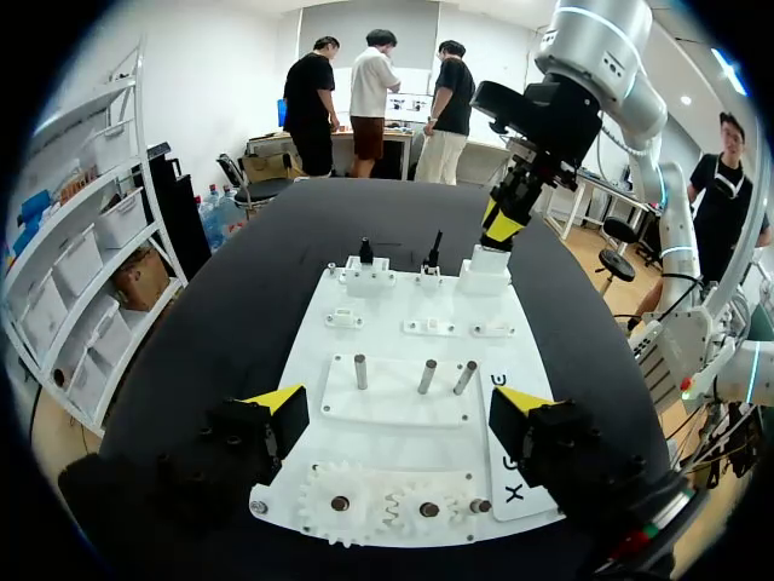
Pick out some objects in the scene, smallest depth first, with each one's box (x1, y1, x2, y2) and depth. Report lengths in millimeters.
metal peg: [354, 353, 368, 390]; 174 mm
metal peg: [454, 361, 478, 396]; 175 mm
metal peg: [417, 359, 437, 395]; 175 mm
white assembly board: [250, 268, 562, 547]; 205 mm

